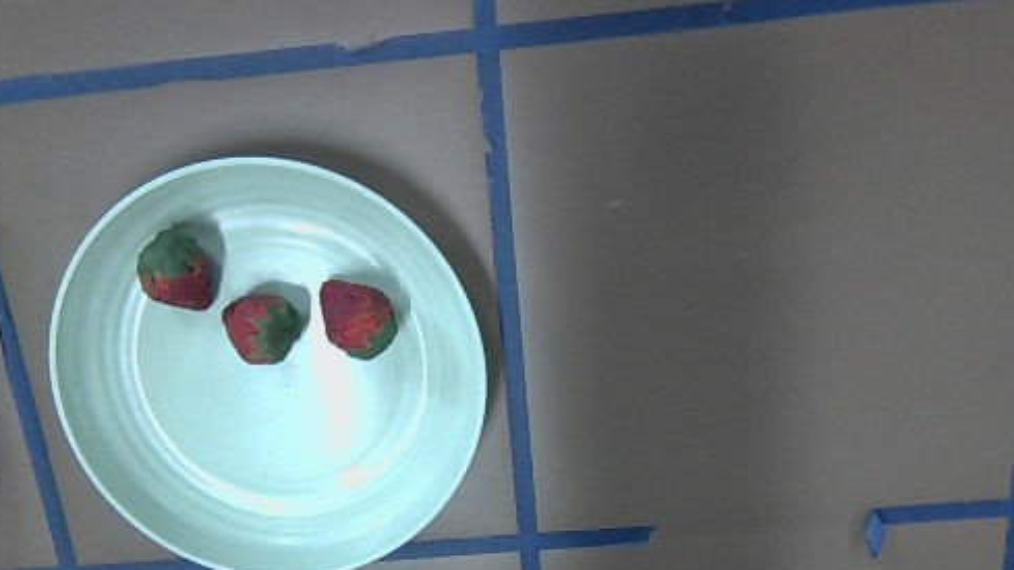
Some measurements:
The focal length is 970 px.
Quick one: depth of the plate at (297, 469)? 46.7 cm
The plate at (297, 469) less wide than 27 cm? yes
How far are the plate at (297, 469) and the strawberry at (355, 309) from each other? 9.5 cm
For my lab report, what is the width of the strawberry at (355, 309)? 2.9 cm
